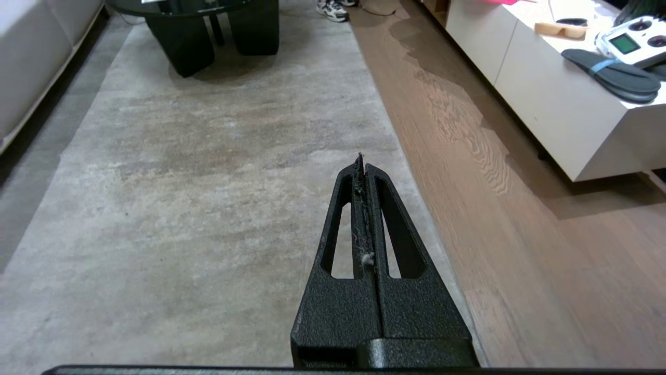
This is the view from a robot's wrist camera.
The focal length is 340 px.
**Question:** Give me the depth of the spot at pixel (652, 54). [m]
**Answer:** 0.93 metres

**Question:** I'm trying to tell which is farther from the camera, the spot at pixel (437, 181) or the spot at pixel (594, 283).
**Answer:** the spot at pixel (437, 181)

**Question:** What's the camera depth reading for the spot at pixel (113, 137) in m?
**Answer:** 1.47 metres

